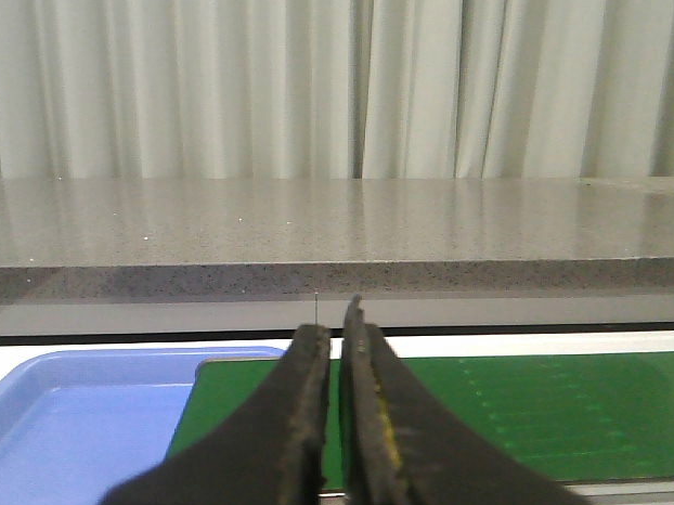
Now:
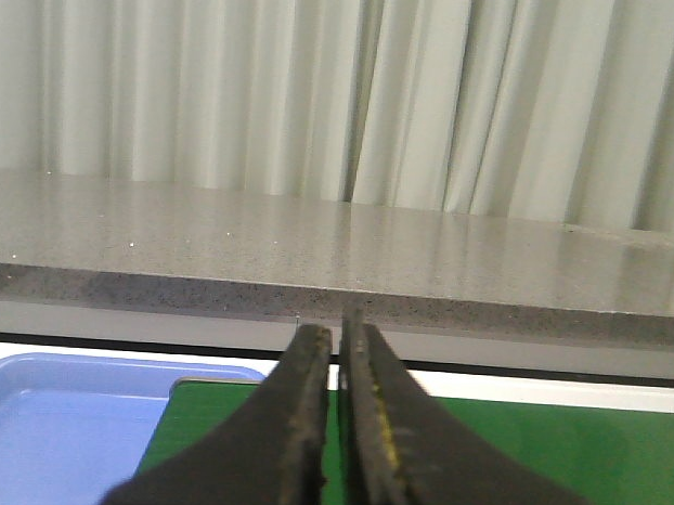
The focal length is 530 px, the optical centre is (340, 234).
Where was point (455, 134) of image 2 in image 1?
[461, 98]
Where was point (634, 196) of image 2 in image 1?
[651, 142]
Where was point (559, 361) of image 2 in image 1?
[586, 313]
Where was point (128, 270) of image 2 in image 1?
[144, 262]
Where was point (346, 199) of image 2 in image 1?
[356, 176]
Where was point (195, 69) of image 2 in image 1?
[192, 60]
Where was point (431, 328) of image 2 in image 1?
[452, 292]
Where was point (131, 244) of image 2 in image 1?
[145, 238]
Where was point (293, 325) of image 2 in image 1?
[312, 302]
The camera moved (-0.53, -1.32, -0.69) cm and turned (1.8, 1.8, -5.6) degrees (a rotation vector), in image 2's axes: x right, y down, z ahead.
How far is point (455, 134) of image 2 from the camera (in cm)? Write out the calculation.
In image 1: (461, 98)
Lens distortion: small
Corrected for the turn = (461, 98) rotated by (-1.8, -1.8, 5.6) degrees = (454, 128)
Shift in y = 128 − 134 = -6 px, too small to triangulate
Estimated depth ≈ 121.5 cm
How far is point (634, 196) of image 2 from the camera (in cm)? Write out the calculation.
In image 1: (651, 142)
Lens distortion: small
Corrected for the turn = (651, 142) rotated by (-1.8, -1.8, 5.6) degrees = (634, 190)
Shift in y = 190 − 196 = -6 px, too small to triangulate
Estimated depth ≈ 124.2 cm
